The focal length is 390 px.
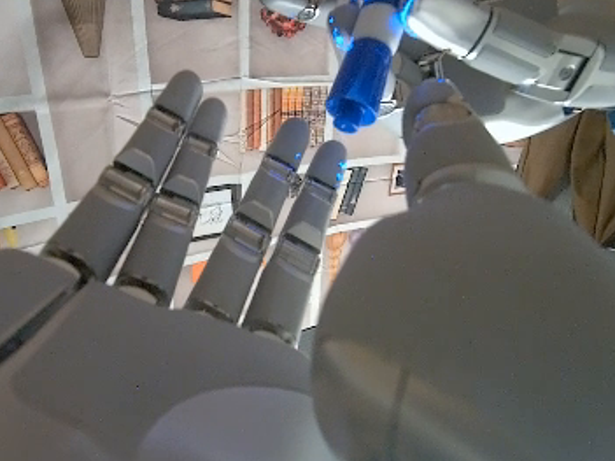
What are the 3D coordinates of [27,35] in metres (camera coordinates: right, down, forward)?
(-0.368, -0.238, 0.446)

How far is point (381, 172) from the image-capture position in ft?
2.950

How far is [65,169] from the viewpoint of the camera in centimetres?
52.8

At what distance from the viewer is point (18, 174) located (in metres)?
0.493

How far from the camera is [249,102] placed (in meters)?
0.667

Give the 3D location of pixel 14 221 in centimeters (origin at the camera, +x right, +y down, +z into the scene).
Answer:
(-43.8, -1.1, 51.1)

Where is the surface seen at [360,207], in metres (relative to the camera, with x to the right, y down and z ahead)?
(0.107, -0.047, 0.904)

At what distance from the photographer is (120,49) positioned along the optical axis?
1.695 ft

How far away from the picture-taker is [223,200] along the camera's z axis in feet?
2.312

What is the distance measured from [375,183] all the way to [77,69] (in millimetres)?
630

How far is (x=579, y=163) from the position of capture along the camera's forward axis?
1796 millimetres

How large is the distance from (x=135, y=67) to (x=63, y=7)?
0.375 ft

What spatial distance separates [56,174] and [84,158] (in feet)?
0.152

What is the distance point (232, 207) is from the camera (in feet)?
2.360

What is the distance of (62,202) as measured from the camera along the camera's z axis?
541 mm
